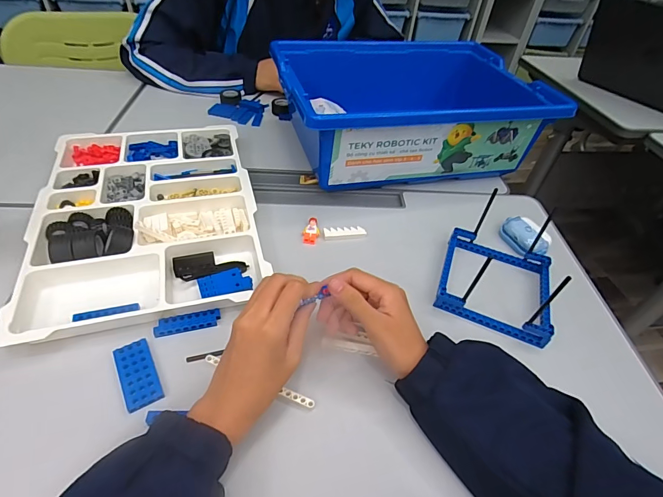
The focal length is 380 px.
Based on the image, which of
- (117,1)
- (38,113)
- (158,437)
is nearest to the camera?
(158,437)

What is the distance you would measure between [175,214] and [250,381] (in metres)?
0.30

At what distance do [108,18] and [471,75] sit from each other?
0.96 meters

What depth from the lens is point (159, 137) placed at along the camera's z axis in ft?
2.08

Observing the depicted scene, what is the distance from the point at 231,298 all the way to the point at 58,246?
209mm

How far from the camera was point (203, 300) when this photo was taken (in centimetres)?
41.0

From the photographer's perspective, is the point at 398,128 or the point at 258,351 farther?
the point at 398,128

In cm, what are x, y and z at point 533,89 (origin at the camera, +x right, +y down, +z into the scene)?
(33.0, -25.9, 62.1)

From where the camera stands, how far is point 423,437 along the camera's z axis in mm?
349

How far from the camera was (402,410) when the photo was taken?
1.203ft

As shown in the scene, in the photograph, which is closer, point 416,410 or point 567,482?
point 567,482

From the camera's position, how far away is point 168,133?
25.28 inches

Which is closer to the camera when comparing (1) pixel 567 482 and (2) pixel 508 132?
(1) pixel 567 482

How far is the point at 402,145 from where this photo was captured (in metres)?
0.55

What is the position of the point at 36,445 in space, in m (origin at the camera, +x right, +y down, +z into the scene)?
(-0.306, 0.205, 0.393)

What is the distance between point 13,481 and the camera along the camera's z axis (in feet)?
1.20

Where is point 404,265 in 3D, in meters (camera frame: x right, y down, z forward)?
(0.096, 0.022, 0.498)

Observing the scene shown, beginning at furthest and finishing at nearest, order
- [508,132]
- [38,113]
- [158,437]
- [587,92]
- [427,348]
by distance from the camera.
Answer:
1. [587,92]
2. [38,113]
3. [508,132]
4. [427,348]
5. [158,437]

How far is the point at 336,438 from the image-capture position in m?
0.35

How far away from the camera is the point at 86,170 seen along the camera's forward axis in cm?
54.1

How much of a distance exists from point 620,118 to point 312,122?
3.413ft

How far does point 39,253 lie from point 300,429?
14.21 inches

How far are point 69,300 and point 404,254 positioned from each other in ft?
1.32
